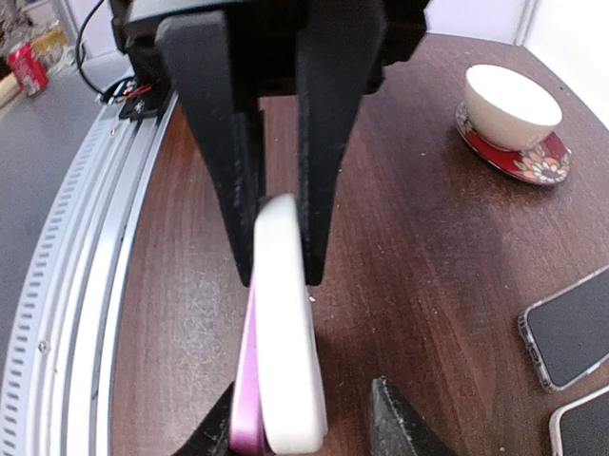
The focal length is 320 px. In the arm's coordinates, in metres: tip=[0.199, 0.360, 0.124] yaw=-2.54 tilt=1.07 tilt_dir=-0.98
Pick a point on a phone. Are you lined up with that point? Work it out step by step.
Phone: at (563, 328)
Spot straight below the gripper: (314, 398)
Offset right in the image: about 0.204 m
Offset up in the image: about 0.039 m
Image right, in the arm's axes = (cos(yaw), sin(yaw)) = (cos(-2.54), sin(-2.54)) = (-0.824, -0.566)
Image up, in the arm's axes = (-sin(yaw), cos(yaw)) = (0.566, -0.824)
Move = offset right * image right + offset up * image up = 0.204 * (-0.824, -0.566) + 0.039 * (0.566, -0.824) = (-0.146, -0.148) m
Goal = tip + move = (0.199, 0.360) + (-0.146, -0.148) = (0.053, 0.212) m
Distance to move = sqrt((-0.146)^2 + (-0.148)^2) = 0.208 m
Lined up (within 0.02 m)? 0.208 >= 0.02, so no
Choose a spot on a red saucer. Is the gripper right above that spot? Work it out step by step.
Red saucer: at (542, 165)
Spot straight below the gripper: (314, 398)
Offset right in the image: about 0.272 m
Offset up in the image: about 0.226 m
Image right, in the arm's axes = (cos(yaw), sin(yaw)) = (cos(-2.54), sin(-2.54)) = (-0.824, -0.566)
Image up, in the arm's axes = (-sin(yaw), cos(yaw)) = (0.566, -0.824)
Move = offset right * image right + offset up * image up = 0.272 * (-0.824, -0.566) + 0.226 * (0.566, -0.824) = (-0.096, -0.340) m
Goal = tip + move = (0.199, 0.360) + (-0.096, -0.340) = (0.103, 0.020) m
Distance to move = sqrt((-0.096)^2 + (-0.340)^2) = 0.353 m
Lined up (within 0.02 m)? 0.353 >= 0.02, so no
